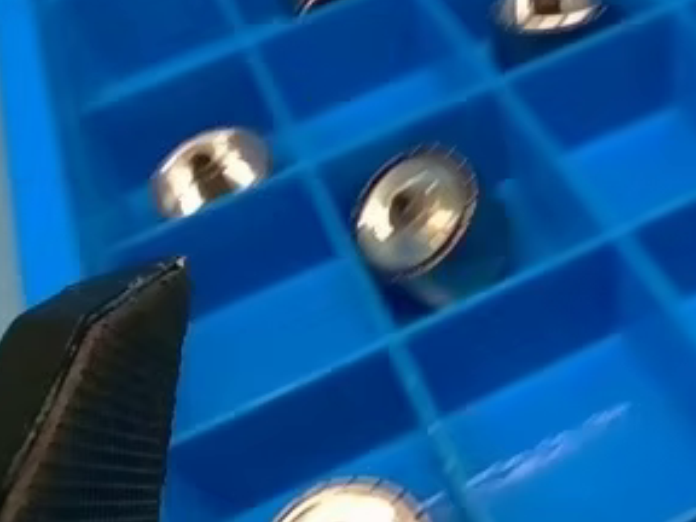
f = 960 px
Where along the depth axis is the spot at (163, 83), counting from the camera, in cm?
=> 27.0 centimeters
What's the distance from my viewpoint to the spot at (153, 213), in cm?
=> 27.7 centimeters
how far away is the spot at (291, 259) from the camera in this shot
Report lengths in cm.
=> 25.5 centimeters
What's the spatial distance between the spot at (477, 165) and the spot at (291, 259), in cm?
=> 5.5 centimeters
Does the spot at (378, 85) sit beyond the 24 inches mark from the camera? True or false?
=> False
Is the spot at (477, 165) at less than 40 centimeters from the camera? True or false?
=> True
